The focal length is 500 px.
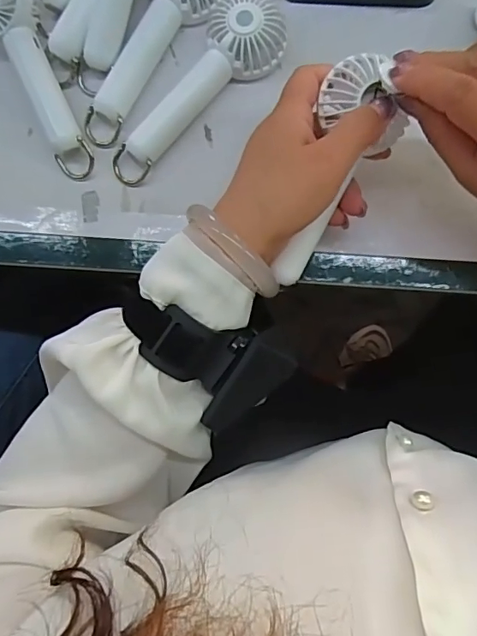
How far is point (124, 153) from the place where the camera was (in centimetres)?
36.1

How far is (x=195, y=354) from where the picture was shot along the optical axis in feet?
0.92

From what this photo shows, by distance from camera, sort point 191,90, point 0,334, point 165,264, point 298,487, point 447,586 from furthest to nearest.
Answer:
1. point 0,334
2. point 191,90
3. point 165,264
4. point 298,487
5. point 447,586

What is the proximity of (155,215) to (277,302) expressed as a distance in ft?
2.37

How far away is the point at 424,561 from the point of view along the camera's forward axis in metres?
0.20

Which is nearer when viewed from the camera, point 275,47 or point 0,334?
point 275,47

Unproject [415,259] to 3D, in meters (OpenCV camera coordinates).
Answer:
(0.127, -0.042, 0.353)

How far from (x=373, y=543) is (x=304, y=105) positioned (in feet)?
0.76

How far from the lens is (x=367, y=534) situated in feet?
0.71

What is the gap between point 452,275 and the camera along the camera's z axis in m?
0.35

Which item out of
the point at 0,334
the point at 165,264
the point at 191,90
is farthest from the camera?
the point at 0,334

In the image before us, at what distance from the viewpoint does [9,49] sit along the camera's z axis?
1.161 ft

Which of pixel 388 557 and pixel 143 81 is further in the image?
pixel 143 81

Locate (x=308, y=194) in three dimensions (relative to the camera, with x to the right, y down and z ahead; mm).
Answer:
(38, -68, 269)

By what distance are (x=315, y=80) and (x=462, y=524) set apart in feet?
0.82

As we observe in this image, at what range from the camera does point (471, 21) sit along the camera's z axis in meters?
0.35

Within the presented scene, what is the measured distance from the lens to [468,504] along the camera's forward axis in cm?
22.6

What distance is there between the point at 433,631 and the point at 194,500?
0.10 m

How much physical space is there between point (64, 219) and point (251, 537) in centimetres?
27.1

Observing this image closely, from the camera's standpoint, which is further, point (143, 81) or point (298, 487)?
point (143, 81)

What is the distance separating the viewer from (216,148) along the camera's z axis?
36.7 cm

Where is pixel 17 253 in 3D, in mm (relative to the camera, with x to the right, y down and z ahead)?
(-167, -49, 376)

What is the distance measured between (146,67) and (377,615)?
0.36 m
